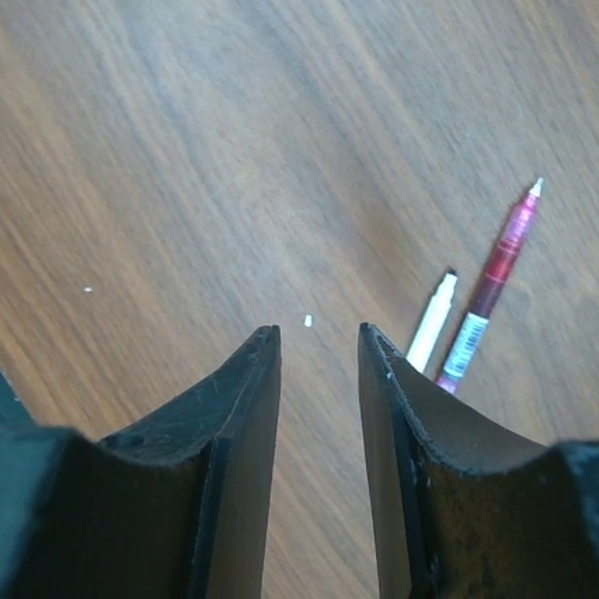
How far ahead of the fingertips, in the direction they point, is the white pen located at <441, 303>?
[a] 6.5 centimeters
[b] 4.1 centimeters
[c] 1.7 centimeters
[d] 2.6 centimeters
[a] 6.5 centimeters
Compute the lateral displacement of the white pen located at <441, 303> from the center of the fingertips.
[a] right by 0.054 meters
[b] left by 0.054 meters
[a] right by 0.054 meters
